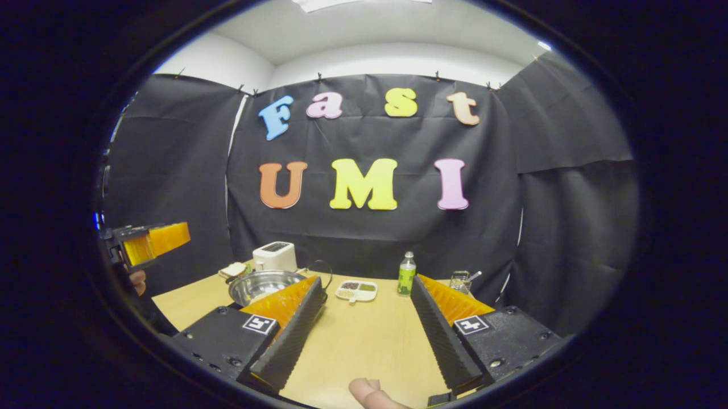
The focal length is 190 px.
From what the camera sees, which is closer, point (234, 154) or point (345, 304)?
point (345, 304)

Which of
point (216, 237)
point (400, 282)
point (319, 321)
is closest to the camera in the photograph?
point (319, 321)

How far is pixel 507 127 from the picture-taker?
707 mm

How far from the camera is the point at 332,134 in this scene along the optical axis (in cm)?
93.1

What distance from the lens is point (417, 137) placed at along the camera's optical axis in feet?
2.792

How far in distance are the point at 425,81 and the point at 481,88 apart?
38.3 cm

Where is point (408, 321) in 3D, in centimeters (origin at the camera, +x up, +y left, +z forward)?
(-36.8, -12.3, 42.4)

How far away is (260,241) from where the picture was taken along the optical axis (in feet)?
3.286

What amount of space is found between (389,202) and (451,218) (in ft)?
1.093

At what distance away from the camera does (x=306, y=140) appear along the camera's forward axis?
0.965 metres

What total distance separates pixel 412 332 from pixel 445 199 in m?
0.689

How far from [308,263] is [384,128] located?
95.3 centimetres

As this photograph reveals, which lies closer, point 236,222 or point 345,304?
point 345,304

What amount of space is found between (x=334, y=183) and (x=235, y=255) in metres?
0.951

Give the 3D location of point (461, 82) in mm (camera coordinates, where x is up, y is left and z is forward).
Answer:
(911, -612, 769)

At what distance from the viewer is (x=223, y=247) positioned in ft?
3.148

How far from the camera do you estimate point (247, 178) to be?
98.6cm

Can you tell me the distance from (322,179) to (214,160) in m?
0.824

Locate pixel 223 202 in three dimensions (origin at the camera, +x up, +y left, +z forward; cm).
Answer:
(4.8, 95.4, 95.7)

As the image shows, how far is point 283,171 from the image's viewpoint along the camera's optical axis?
98.6 centimetres

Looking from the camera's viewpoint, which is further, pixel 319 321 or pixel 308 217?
pixel 308 217

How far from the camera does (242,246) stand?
1010mm

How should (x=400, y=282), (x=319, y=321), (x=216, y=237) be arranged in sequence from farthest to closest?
(x=216, y=237), (x=400, y=282), (x=319, y=321)
